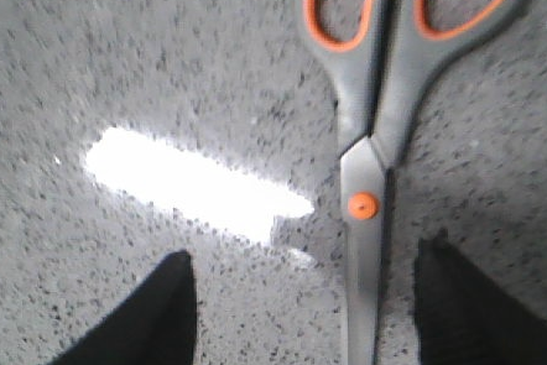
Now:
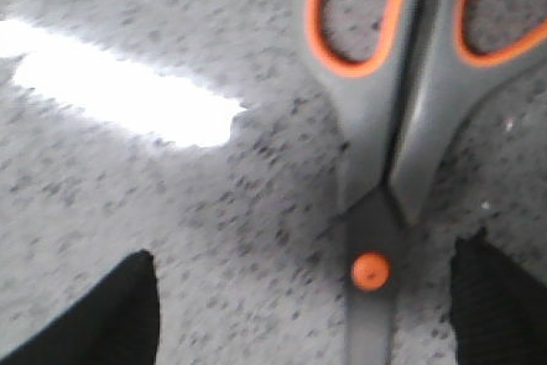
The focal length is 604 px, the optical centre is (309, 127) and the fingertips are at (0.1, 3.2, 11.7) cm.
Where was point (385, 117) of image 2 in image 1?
[367, 81]
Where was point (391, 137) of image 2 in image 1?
[373, 98]
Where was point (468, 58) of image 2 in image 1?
[429, 34]
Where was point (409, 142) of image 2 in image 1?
[387, 99]
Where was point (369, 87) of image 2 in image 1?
[353, 58]
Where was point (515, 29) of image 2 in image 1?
[467, 15]
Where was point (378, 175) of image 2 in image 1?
[364, 126]
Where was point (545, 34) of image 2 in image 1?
[489, 10]
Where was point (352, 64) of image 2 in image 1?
[340, 43]
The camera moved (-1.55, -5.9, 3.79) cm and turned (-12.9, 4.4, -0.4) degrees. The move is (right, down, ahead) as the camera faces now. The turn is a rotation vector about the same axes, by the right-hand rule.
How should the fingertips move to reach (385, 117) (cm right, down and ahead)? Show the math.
Match in image 1: (367, 81)
Lens distortion: small
Without the rotation = (367, 81) rotated by (12.9, -4.4, 0.4) degrees = (323, -60)
Shift in y = -60 - 117 = -177 px
Pixels from centre = -60 - 127 = -187 px
Depth = (focal length * move down - pixels from centre * move ahead) / shift = (604 * (-5.9) - (-187) * 3.79) / (-177) = (-3563.6 - (-708.73)) / (-177) = -2854.87 / (-177) = 16.1 cm
Right of the camera = (x - centre x) * depth / focal length = (385 - 309) * 16.1 / 604 = 2.0 cm
Down from the camera = (y - centre y) * depth / focal length = (117 - 127) * 16.1 / 604 = -0.3 cm
From the fingertips = (right, down, depth) - fingertips = (2.0, -0.3, 16.1) - (0.1, 3.2, 11.7) = (1.9, -3.5, 4.4) cm
Would closing now pinch that exact spot? no
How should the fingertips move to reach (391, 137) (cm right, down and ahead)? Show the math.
Match in image 1: (373, 98)
Lens distortion: small
Without the rotation = (373, 98) rotated by (12.9, -4.4, 0.4) degrees = (328, -41)
Shift in y = -41 - 137 = -178 px
Pixels from centre = -41 - 127 = -168 px
Depth = (focal length * move down - pixels from centre * move ahead) / shift = (604 * (-5.9) - (-168) * 3.79) / (-178) = (-3563.6 - (-636.72)) / (-178) = -2926.88 / (-178) = 16.4 cm
Right of the camera = (x - centre x) * depth / focal length = (391 - 309) * 16.4 / 604 = 2.2 cm
Down from the camera = (y - centre y) * depth / focal length = (137 - 127) * 16.4 / 604 = 0.3 cm
From the fingertips = (right, down, depth) - fingertips = (2.2, 0.3, 16.4) - (0.1, 3.2, 11.7) = (2.1, -2.9, 4.7) cm
Would closing now pinch that exact spot? no
